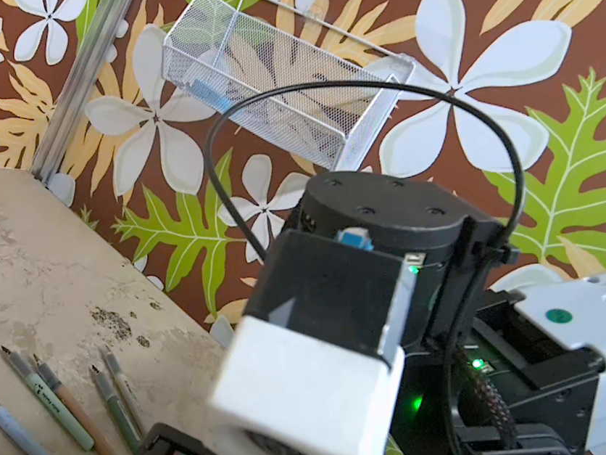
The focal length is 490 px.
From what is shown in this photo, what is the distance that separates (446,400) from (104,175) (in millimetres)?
723

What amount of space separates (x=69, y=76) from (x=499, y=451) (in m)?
0.79

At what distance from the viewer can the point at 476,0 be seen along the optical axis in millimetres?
667

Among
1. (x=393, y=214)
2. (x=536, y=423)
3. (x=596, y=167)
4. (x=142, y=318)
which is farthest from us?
(x=596, y=167)

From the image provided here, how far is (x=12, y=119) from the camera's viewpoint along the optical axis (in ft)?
2.30

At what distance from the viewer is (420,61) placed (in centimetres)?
68.3

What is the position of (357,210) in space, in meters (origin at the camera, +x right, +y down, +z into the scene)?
(0.017, -0.005, 0.194)

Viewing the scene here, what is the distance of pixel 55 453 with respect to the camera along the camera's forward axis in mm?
346

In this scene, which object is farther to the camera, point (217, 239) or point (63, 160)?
point (63, 160)

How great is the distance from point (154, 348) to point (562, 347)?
42.4cm

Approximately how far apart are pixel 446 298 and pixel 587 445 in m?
0.11

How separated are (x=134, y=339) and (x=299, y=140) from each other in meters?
0.30

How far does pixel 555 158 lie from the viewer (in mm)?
659

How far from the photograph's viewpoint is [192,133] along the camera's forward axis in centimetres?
76.1

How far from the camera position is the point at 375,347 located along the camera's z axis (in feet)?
0.32

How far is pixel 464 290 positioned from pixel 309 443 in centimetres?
14.4

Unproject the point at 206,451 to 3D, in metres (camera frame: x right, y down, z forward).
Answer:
(-0.032, 0.070, 0.157)

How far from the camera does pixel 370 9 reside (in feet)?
2.28

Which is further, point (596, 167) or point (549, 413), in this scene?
point (596, 167)

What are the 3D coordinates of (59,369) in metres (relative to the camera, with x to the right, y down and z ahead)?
(-0.234, 0.129, 0.425)

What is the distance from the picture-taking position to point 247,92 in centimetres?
61.3

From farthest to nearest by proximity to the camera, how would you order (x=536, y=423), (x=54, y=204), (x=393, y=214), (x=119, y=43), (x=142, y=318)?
(x=119, y=43) > (x=54, y=204) > (x=142, y=318) > (x=536, y=423) > (x=393, y=214)

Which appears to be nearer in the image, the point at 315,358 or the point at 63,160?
the point at 315,358
